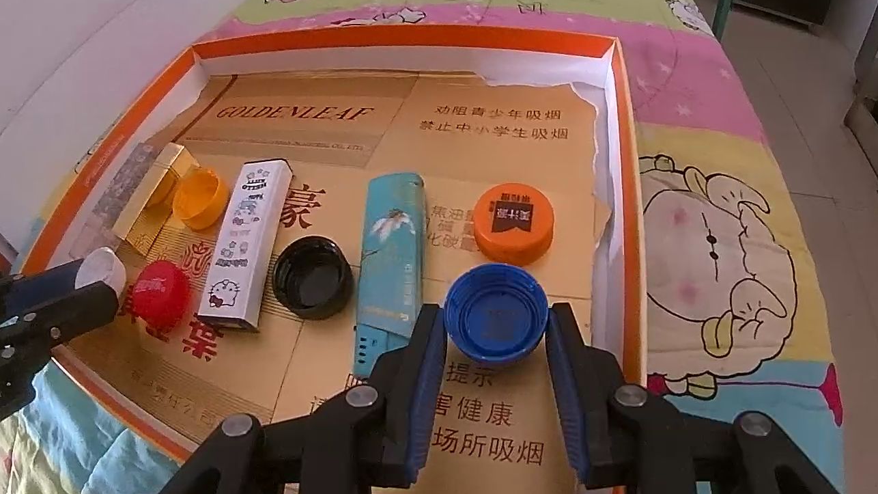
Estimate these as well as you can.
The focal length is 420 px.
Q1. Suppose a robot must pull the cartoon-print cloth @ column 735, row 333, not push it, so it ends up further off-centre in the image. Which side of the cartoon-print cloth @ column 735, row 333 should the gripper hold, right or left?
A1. Right.

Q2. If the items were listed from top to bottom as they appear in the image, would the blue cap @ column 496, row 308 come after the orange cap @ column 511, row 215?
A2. Yes.

